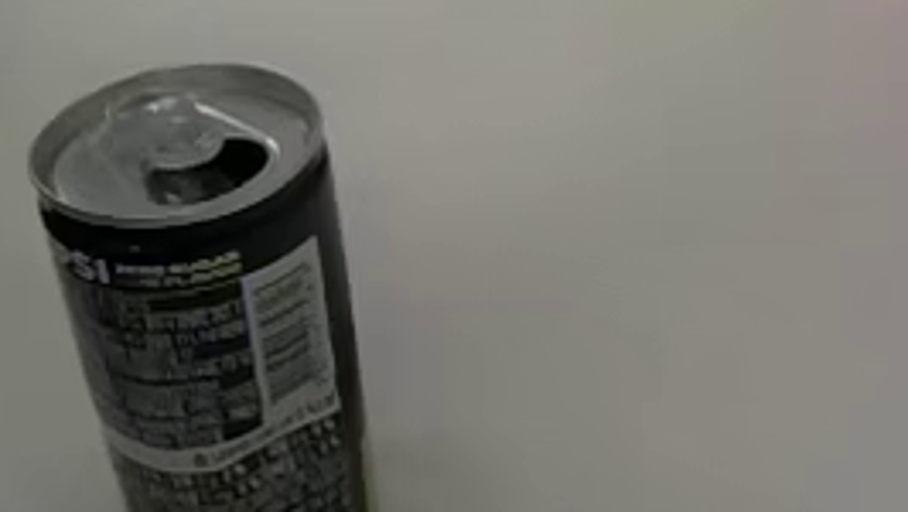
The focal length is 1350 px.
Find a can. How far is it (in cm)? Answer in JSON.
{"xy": [199, 264], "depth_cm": 22.0}
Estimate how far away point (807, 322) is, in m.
0.332
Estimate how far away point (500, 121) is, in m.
0.431
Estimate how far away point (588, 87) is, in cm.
44.3
